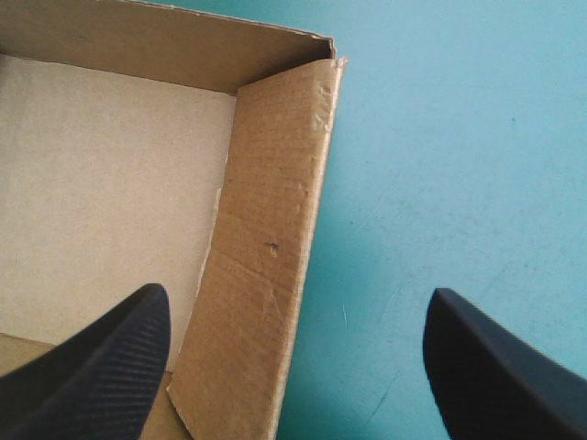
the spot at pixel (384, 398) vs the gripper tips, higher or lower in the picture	lower
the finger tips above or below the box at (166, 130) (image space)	below
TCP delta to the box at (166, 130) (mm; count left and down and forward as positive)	[80, -13, 176]
